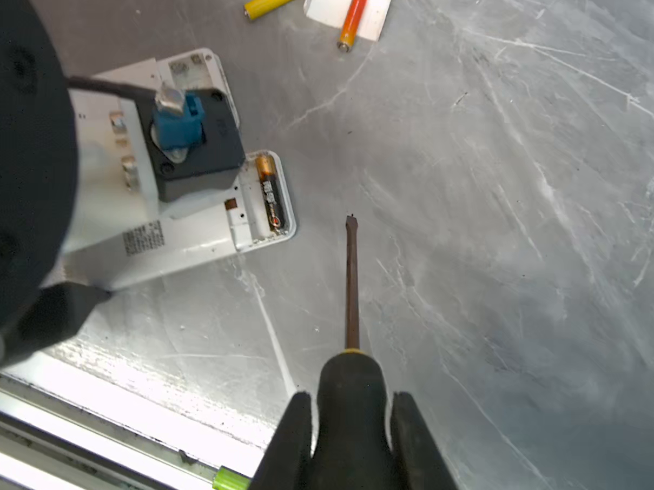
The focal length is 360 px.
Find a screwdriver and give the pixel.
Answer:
(351, 282)

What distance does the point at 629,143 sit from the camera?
0.792 ft

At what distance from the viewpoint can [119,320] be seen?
0.225 meters

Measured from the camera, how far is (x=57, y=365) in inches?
8.81

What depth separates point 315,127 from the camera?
238mm

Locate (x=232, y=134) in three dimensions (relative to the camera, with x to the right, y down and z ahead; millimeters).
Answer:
(-35, -39, 135)

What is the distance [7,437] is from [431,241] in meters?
0.267

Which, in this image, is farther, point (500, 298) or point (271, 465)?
point (500, 298)

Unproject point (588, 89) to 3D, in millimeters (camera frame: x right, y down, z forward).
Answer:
(193, -107, 245)

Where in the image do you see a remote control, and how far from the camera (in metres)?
(192,236), 0.214 metres

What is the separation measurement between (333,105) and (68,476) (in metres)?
0.252

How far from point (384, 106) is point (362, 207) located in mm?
69

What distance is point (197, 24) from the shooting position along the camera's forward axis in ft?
0.797

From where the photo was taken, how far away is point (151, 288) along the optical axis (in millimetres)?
227

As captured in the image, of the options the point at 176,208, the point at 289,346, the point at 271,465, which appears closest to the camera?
the point at 271,465

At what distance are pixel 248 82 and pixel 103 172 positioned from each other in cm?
14.7

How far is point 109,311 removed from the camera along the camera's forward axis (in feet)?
0.738

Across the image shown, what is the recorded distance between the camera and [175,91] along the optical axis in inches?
4.17

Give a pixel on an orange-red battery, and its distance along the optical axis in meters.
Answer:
(353, 18), 0.235 meters
